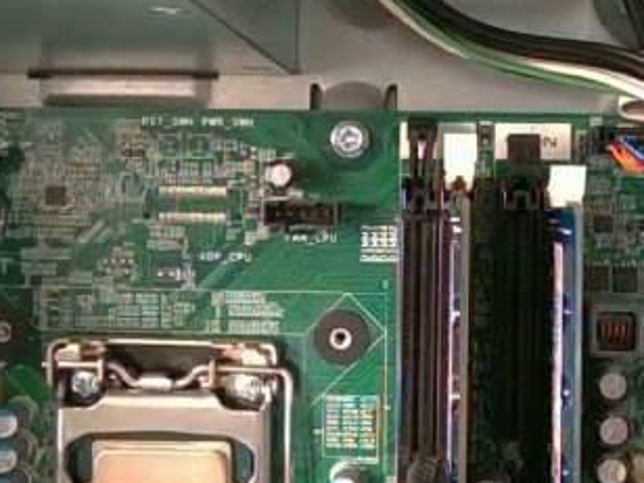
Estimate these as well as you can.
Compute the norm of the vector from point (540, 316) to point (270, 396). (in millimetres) roughly 61 millimetres
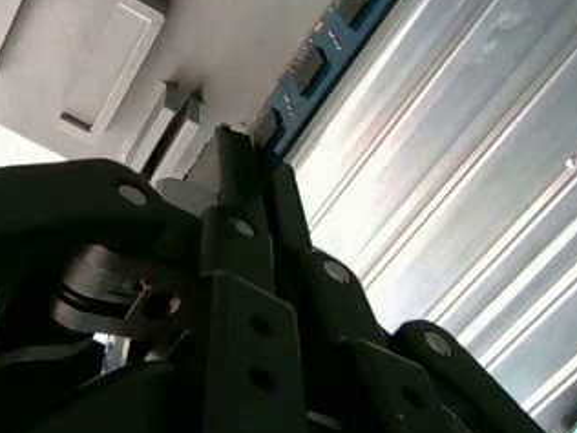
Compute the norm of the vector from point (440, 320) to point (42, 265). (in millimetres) roughly 273 millimetres
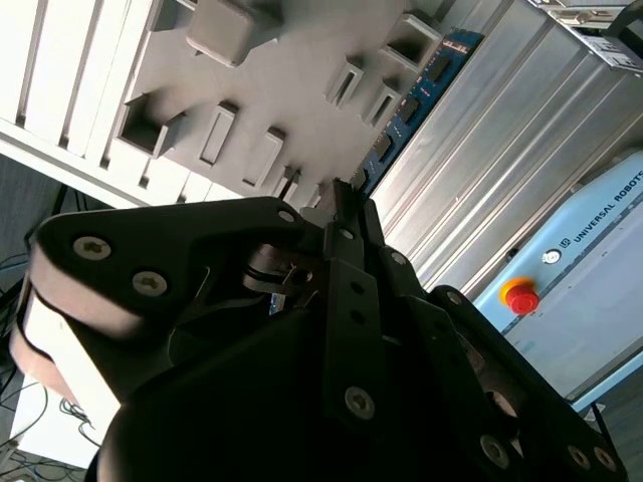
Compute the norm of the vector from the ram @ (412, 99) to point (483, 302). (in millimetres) roughly 318 millimetres
